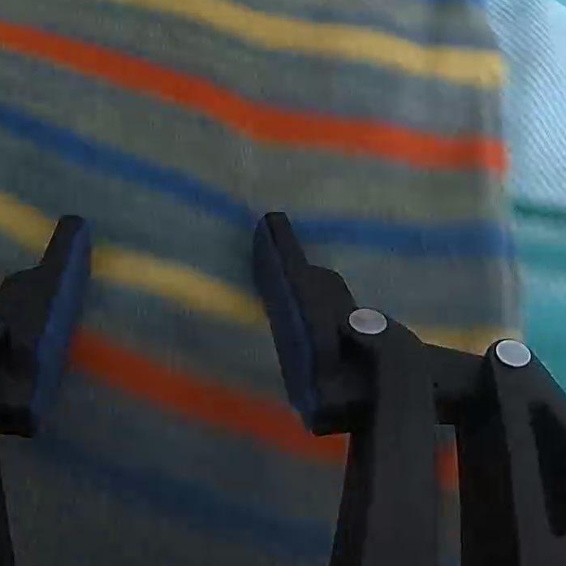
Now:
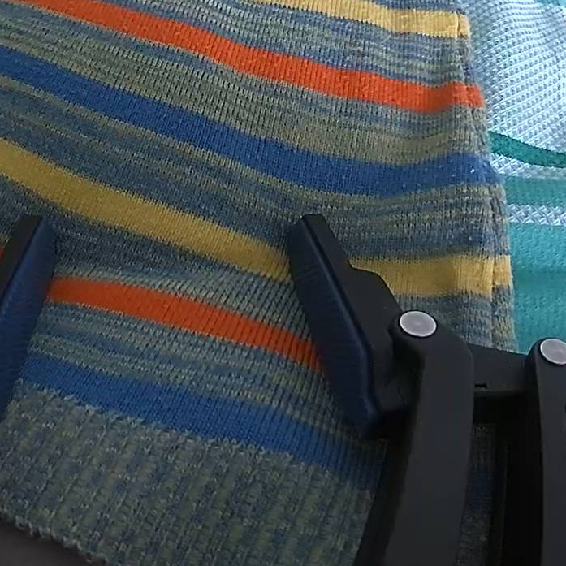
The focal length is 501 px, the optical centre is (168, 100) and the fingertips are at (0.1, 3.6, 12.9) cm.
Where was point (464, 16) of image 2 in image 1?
[501, 57]
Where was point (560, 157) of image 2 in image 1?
out of view
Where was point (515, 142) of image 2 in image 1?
[542, 202]
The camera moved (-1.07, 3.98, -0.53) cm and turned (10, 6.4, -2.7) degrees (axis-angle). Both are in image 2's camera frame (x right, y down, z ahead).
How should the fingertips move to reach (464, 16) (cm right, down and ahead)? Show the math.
Same point in image 1: (501, 57)
Lens distortion: noticeable, but triangulation still works here
Without the rotation = (501, 57) rotated by (-10, -6.4, 2.7) degrees = (426, 158)
Disparity in y = 158 - 16 = 142 px
Pixels from centre = 158 - 100 = 58 px
Depth = (focal length * move down - pixels from centre * move ahead) / disparity = (501 * 3.98 - 58 * (-0.53)) / 142 = (1993.98 - (-30.74)) / 142 = 2024.72 / 142 = 14.3 cm
Right of the camera: about 9.8 cm
Down from the camera: about -2.7 cm
Offset = (right, down, depth) - fingertips = (9.8, -2.7, 14.3) - (0.1, 3.6, 12.9) = (9.7, -6.3, 1.4) cm
Between the fingers? no
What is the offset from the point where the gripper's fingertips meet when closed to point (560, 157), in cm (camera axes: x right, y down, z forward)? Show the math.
Same point in image 1: out of view, so can't triangulate
Depth: about 11.1 cm
Right of the camera: about 11.4 cm
Down from the camera: about 1.6 cm
Offset = (right, down, depth) - fingertips = (11.4, 1.6, 11.1) - (0.1, 3.6, 12.9) = (11.3, -2.0, -1.8) cm
Between the fingers? no
